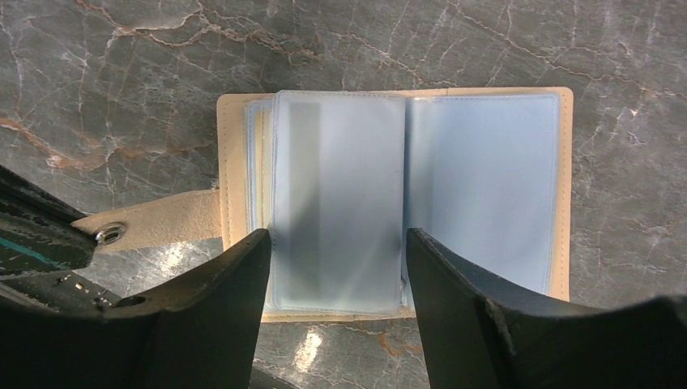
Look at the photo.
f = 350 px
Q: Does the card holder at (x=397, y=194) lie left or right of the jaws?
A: right
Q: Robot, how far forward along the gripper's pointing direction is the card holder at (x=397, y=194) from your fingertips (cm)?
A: 1.2
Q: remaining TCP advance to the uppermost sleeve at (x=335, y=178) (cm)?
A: 1.7
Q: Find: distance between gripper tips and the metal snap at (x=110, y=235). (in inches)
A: 3.3
